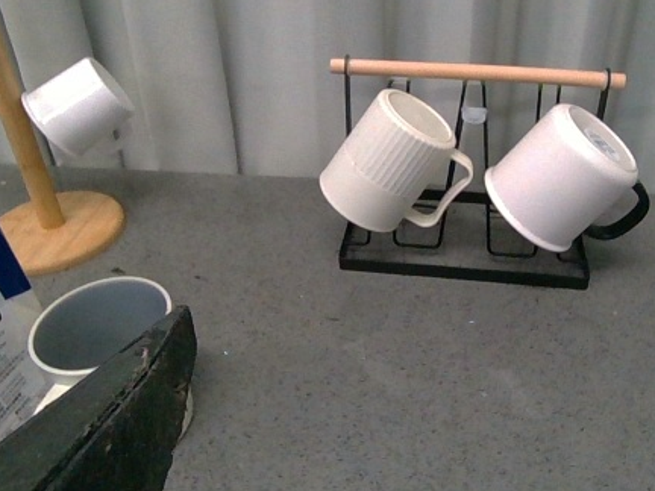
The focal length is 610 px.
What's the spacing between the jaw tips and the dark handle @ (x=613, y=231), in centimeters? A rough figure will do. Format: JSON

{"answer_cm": 45}

